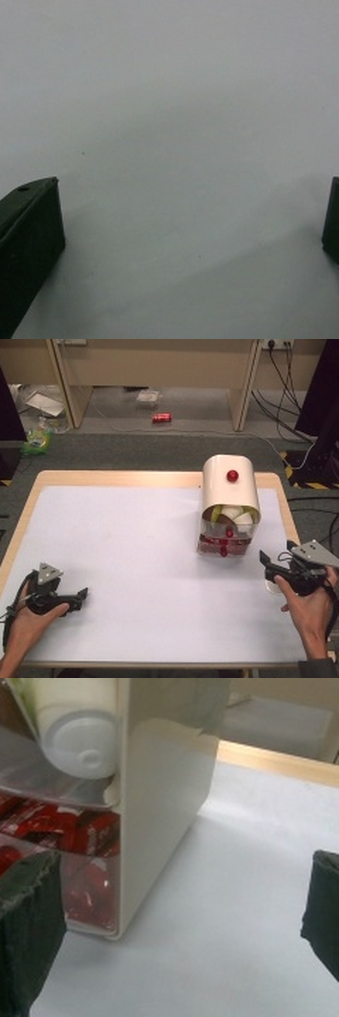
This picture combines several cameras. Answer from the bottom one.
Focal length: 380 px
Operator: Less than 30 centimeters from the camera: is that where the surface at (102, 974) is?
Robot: yes
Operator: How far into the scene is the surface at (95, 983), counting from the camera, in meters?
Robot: 0.203
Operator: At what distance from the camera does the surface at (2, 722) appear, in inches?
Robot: 5.5
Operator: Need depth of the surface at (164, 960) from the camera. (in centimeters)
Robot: 21.8
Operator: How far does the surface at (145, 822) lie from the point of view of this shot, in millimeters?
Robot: 179
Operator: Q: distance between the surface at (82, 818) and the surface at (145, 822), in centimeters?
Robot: 2.9
